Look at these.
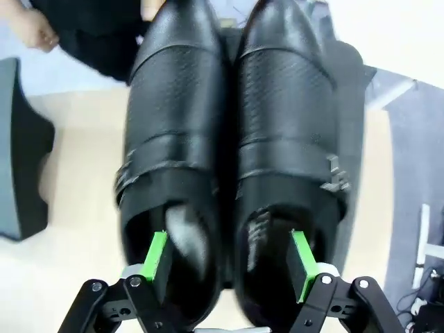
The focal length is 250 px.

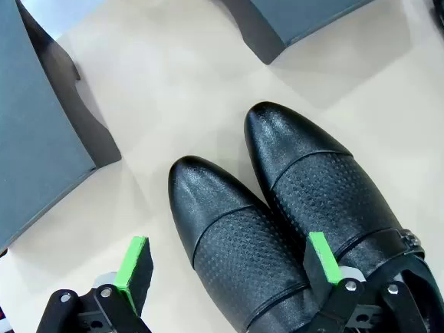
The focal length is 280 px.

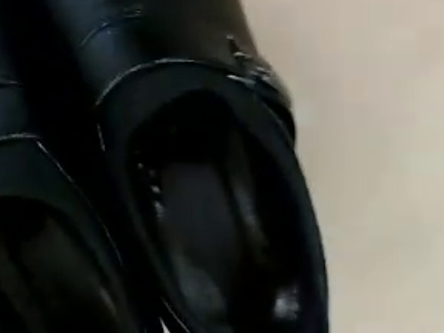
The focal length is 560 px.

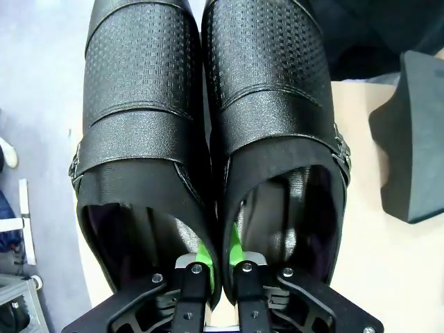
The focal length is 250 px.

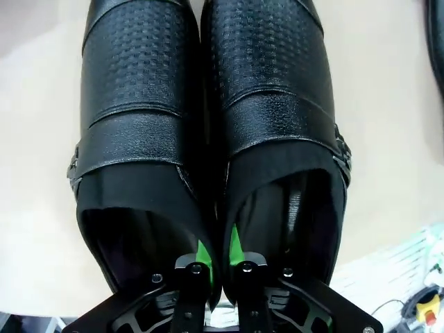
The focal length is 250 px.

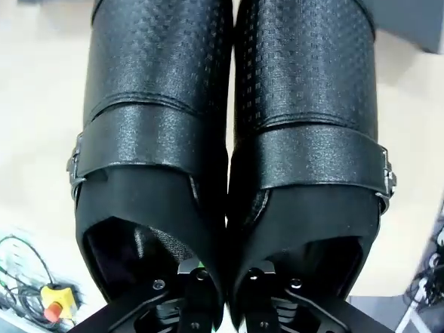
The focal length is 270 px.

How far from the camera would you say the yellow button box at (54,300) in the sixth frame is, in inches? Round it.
The depth is 20 inches.
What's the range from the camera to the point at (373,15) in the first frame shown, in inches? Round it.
I'd estimate 13 inches.
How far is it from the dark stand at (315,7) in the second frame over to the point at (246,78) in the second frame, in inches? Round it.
4 inches or so.
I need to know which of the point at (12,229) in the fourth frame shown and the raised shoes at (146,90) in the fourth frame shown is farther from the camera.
The farther one is the point at (12,229) in the fourth frame shown.
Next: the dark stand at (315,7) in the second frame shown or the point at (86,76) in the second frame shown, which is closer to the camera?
The dark stand at (315,7) in the second frame shown is nearer the lens.
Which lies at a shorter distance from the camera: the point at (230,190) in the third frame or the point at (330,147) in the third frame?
The point at (230,190) in the third frame is the nearer one.
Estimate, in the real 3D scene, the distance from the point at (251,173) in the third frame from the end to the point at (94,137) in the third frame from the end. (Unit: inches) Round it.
I'd say 3 inches.
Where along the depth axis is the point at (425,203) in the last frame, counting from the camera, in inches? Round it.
13 inches, roughly.
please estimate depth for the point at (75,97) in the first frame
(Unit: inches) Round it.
Somewhere near 13 inches.
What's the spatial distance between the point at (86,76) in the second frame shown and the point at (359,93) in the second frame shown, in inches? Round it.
My estimate is 12 inches.
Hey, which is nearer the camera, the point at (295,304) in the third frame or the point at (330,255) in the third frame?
I'd say the point at (295,304) in the third frame.
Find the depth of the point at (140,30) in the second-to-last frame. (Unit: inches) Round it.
The point at (140,30) in the second-to-last frame sits about 5 inches away.
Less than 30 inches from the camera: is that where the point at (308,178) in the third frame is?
yes
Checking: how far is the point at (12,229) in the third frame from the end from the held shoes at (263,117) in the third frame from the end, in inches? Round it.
I get 61 inches.
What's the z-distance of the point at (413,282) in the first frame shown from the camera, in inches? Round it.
Looks like 40 inches.
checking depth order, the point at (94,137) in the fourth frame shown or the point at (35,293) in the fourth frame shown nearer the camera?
Closer: the point at (94,137) in the fourth frame shown
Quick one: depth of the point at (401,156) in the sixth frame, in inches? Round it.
Depth: 13 inches.
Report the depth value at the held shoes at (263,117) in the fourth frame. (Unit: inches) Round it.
Its depth is about 5 inches.
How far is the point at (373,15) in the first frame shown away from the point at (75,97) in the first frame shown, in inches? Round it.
I get 20 inches.
